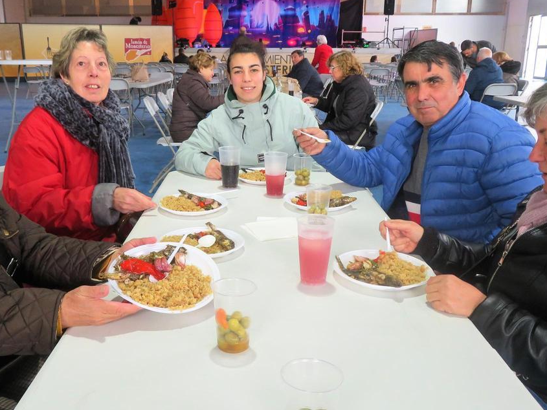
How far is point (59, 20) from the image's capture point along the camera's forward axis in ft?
64.6

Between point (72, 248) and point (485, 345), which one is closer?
point (485, 345)

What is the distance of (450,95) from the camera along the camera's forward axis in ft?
6.68

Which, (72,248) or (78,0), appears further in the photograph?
(78,0)

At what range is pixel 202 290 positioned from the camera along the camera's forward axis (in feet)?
3.78

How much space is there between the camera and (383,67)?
12.5 meters

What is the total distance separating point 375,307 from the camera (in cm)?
116

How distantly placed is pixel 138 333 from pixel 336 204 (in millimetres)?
1118

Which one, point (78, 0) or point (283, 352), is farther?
point (78, 0)

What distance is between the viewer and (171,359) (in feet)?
3.05

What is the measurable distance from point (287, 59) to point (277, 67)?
4.30 ft

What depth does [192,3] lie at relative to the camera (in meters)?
16.0

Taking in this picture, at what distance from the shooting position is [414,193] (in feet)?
7.76

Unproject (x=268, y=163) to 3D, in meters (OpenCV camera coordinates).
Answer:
(-0.02, -0.18, 2.03)

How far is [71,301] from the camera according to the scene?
1041 millimetres

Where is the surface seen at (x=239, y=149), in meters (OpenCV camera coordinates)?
(-0.15, -0.25, 2.04)

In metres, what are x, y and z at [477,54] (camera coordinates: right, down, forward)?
(3.70, -2.74, 8.79)

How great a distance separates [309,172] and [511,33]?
68.2 ft

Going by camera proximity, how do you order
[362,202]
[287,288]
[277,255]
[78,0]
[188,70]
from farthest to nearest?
[78,0]
[188,70]
[362,202]
[277,255]
[287,288]

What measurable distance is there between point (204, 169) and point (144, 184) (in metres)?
2.90

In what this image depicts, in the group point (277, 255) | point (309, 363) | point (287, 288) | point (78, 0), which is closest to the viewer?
point (309, 363)

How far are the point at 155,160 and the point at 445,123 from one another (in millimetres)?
4738

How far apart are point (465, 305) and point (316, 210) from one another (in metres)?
0.70
